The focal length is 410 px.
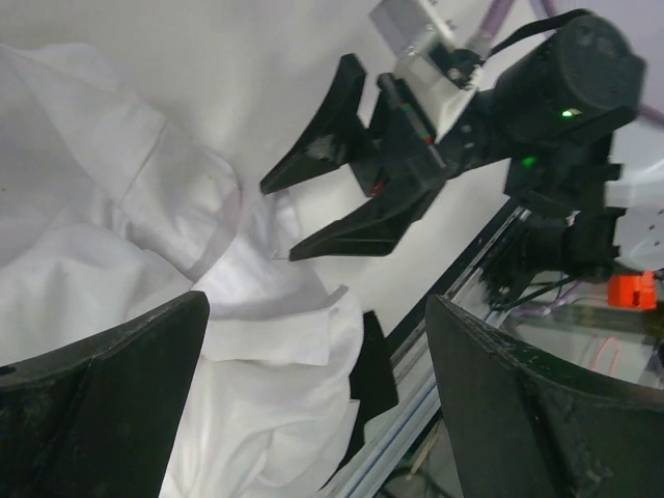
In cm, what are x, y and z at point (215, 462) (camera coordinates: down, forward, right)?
(14.3, 27.3, -7.8)

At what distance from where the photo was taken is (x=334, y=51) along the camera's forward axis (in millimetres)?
440

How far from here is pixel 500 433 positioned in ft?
0.268

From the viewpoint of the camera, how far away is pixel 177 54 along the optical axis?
0.360 meters

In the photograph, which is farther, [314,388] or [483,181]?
[483,181]

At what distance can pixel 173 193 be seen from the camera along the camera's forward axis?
0.291 m

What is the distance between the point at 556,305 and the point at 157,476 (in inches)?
25.83

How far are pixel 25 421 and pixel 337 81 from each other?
259 millimetres

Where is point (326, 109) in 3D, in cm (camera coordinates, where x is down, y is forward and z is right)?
(-9.9, 28.4, -0.3)

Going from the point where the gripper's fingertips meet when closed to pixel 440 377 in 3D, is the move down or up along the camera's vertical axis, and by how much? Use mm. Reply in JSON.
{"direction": "down", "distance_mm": 20}

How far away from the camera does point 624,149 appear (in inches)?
11.60

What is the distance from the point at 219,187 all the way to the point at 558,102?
23.5 cm

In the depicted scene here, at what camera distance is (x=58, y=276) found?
0.739ft

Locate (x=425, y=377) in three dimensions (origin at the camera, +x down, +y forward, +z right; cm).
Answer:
(15.5, 50.1, 11.8)

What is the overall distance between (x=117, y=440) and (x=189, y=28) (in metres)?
0.377

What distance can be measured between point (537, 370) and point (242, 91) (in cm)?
37.9

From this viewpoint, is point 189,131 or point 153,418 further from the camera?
point 189,131

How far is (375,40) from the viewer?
0.466m

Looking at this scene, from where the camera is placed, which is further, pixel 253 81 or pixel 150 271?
pixel 253 81

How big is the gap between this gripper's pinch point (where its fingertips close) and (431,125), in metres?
0.146

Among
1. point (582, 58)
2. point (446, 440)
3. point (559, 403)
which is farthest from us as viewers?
point (446, 440)

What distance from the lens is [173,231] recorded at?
284 mm

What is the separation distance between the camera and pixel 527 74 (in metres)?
0.241

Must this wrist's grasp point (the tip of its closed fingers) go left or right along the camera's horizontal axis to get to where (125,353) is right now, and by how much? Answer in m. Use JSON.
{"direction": "left", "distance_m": 0.048}

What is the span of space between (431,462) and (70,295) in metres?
0.450

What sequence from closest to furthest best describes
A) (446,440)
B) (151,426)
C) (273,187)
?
(151,426)
(273,187)
(446,440)

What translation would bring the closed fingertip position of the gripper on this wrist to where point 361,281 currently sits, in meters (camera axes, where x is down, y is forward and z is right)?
(0.015, 0.306, 0.033)
